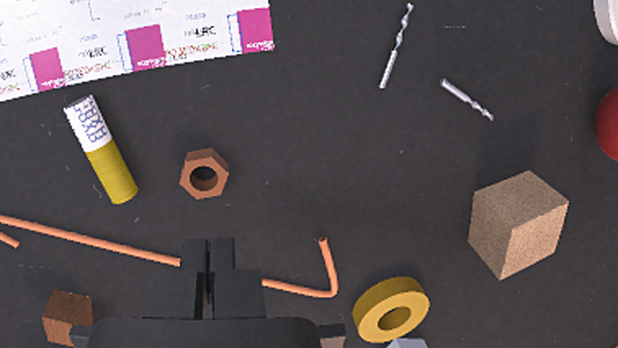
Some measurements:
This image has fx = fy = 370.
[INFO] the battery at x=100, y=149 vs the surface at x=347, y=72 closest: battery at x=100, y=149
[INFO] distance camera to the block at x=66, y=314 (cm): 22.5
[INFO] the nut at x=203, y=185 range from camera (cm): 21.8
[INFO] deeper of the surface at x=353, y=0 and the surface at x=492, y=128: surface at x=492, y=128
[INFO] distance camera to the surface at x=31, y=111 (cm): 17.5
